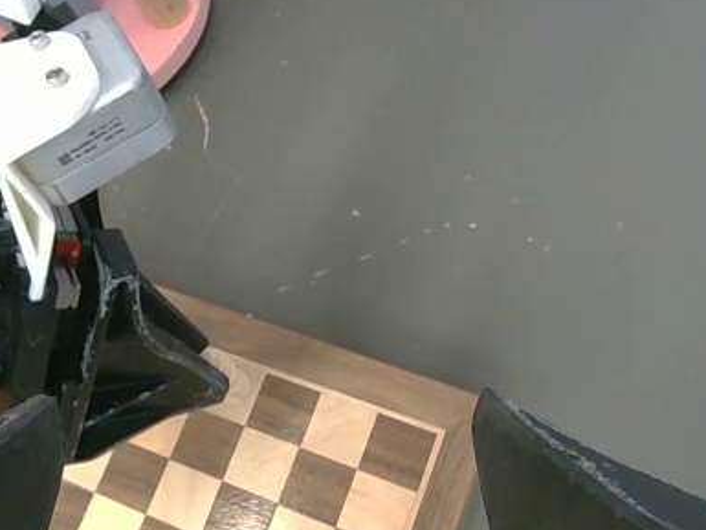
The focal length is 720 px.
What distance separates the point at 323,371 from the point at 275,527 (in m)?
0.08

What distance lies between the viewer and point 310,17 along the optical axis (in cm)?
48.8

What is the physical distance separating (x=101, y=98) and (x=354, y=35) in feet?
1.06

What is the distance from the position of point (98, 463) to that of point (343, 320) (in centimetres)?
15.4

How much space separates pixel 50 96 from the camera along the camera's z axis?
7.02 inches

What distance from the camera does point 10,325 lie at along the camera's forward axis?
8.57 inches

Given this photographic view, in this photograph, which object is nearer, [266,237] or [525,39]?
[266,237]

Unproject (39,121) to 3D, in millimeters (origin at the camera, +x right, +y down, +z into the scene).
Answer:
(-79, -36, 176)

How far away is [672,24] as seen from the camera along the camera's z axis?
1.506 feet

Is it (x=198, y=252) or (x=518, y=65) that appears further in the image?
(x=518, y=65)

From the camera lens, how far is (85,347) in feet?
0.76

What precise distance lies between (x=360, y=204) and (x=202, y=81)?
141 millimetres

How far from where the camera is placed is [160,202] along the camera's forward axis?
17.49 inches

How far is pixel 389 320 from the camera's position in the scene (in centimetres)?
40.3

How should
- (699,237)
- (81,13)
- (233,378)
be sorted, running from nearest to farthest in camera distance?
(233,378), (699,237), (81,13)

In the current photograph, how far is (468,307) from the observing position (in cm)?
40.2

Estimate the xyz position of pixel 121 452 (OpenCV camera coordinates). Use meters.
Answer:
(-0.121, 0.098, 0.361)

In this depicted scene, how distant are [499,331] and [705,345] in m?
0.10

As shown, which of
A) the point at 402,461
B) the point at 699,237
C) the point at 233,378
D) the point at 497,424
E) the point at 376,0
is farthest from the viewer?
the point at 376,0

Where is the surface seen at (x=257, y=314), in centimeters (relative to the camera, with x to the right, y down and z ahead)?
(-5.5, 2.9, 41.0)

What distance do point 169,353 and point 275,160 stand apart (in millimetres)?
204

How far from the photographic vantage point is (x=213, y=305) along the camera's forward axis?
0.41 metres

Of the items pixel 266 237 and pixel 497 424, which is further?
pixel 266 237
